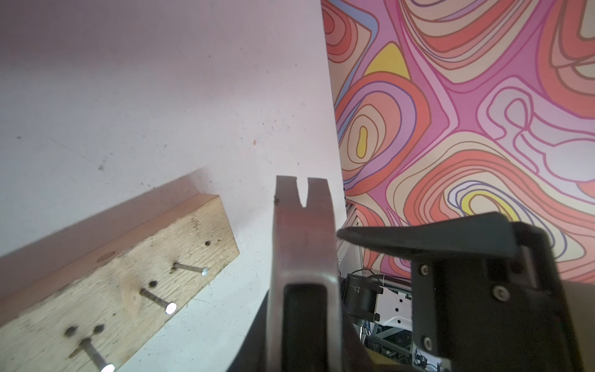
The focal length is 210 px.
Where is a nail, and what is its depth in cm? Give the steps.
Position in the image: (203, 270)
Opposite edges: (173, 266), (208, 272)
Span in the image = √((208 - 173)² + (272 - 266)²) = 36 px
Physical span ≈ 3.4 cm
Depth = focal length · physical span / span in the image = 210 · 3.4 / 36 = 19.8 cm
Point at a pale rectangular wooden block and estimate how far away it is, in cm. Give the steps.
Position in the image: (102, 298)
Opposite edges: (92, 252), (142, 344)
Span in the image = √((142 - 92)² + (344 - 252)²) = 105 px
Physical span ≈ 8.5 cm
Depth = focal length · physical span / span in the image = 210 · 8.5 / 105 = 17.0 cm
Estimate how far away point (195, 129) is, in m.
0.251
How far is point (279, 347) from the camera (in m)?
0.062
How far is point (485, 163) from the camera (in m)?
0.504
